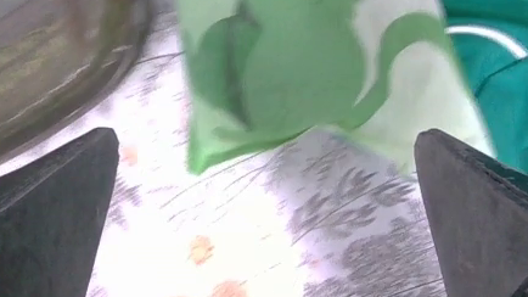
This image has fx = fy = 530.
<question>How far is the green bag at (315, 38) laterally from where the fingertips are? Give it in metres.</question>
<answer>right: 0.026 metres</answer>
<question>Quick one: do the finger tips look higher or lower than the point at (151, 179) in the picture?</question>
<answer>higher</answer>
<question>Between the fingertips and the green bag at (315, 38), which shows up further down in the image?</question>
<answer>the fingertips</answer>
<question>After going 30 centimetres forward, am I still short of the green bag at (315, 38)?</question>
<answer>no</answer>
